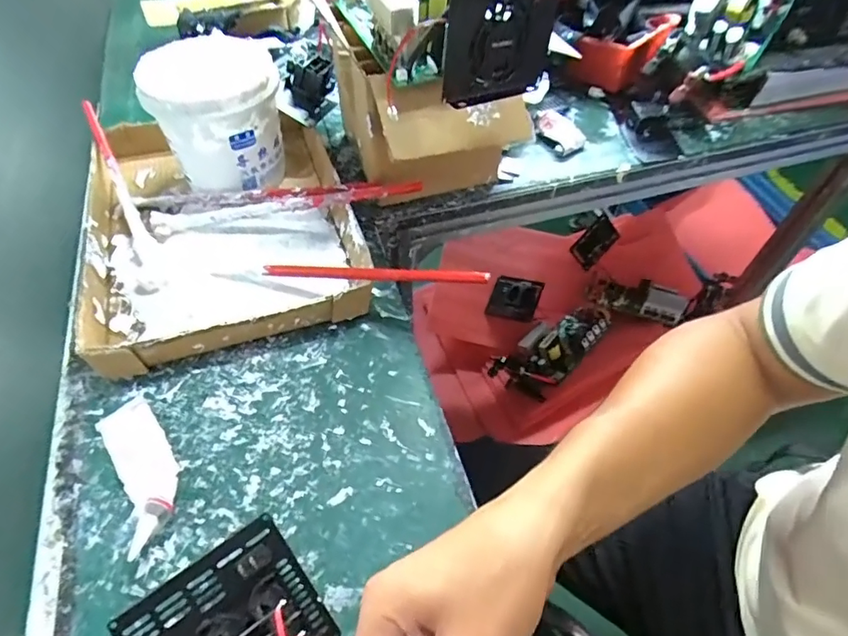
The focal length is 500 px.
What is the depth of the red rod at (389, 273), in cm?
42.8
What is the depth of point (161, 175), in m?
0.48
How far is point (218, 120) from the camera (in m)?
0.46
